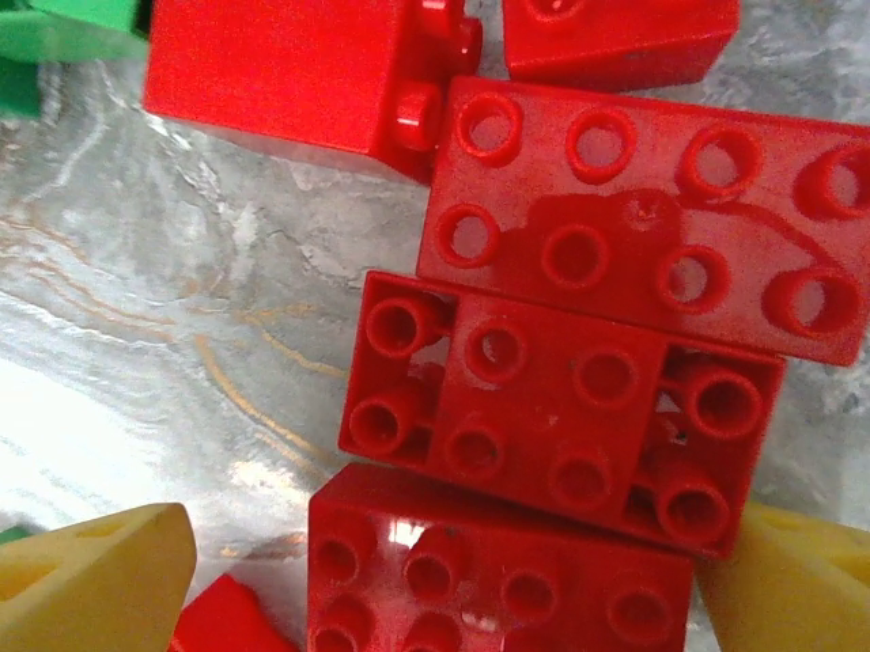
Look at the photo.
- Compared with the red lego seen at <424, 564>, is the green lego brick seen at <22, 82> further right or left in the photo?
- Left
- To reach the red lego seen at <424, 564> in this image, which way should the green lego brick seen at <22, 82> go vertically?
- Down
